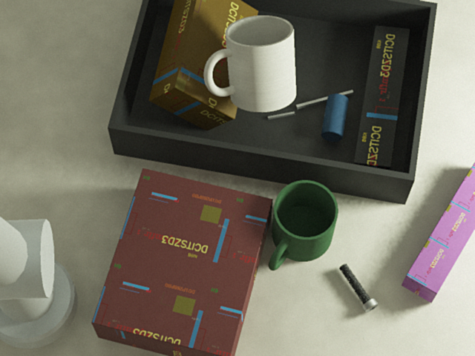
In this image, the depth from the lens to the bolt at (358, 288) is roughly 1.21 m.
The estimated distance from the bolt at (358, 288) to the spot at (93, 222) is 0.34 m.
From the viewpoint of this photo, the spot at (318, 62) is 1.35 m away.
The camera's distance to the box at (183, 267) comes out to 1.17 m.
